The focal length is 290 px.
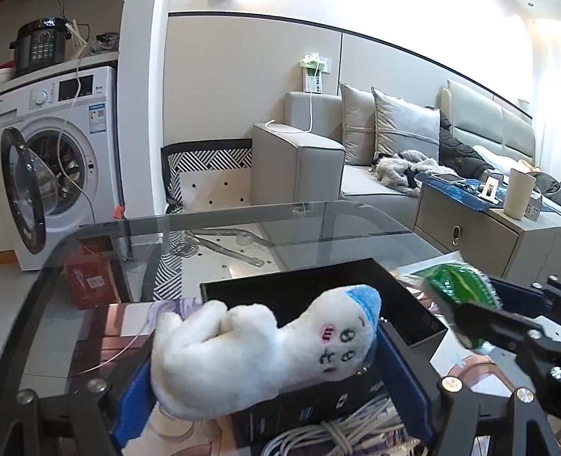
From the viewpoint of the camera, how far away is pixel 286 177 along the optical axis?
3.549 ft

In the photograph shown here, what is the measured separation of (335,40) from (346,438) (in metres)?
1.901

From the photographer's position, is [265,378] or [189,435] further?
[189,435]

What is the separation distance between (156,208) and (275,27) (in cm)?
122.7

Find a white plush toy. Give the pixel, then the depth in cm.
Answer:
(259, 353), 8.4 cm

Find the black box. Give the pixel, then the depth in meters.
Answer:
(293, 295), 0.267 meters

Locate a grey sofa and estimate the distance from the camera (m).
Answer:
(310,165), 0.963 m

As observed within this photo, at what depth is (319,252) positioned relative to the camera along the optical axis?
493 millimetres

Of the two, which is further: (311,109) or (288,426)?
(311,109)

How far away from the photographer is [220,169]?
1.641 meters

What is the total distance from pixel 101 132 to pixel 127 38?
38.0cm

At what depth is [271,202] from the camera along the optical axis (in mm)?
1297

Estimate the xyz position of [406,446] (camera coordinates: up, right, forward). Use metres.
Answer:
(-0.145, 0.087, 0.134)

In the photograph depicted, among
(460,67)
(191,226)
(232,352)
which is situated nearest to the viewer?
(232,352)

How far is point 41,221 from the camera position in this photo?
648 mm

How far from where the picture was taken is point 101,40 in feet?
2.676

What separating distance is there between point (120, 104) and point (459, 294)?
3.772 ft

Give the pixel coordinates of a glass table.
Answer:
(46, 293)

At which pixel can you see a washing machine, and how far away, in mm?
(56, 159), 840 mm

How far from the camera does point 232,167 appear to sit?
5.434 feet

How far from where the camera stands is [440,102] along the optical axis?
1.826 meters

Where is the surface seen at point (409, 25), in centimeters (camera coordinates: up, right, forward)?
(153.0, 95.9, 155.4)
